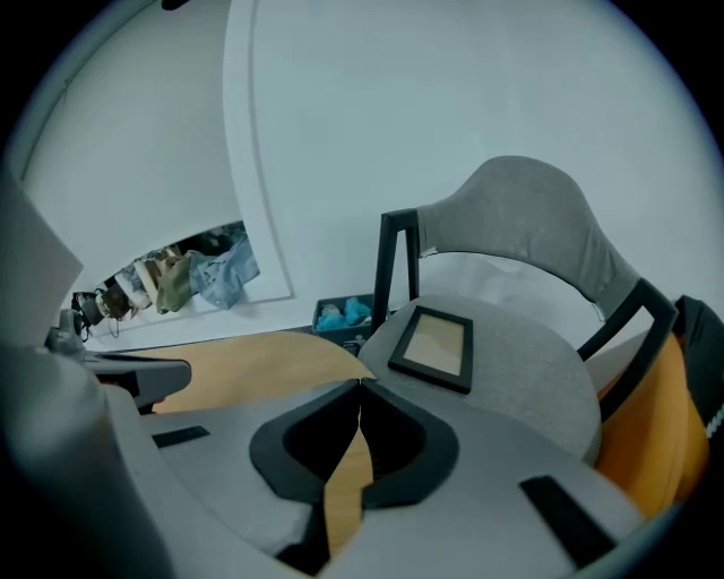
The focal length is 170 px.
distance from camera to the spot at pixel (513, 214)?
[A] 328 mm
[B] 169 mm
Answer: [A]
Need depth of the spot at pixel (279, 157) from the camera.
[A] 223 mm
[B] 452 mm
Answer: [B]
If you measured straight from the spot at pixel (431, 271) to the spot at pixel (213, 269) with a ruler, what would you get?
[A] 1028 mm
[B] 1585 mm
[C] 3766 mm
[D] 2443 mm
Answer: [A]
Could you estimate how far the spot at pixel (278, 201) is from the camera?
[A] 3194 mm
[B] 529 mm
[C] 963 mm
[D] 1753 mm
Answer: [B]
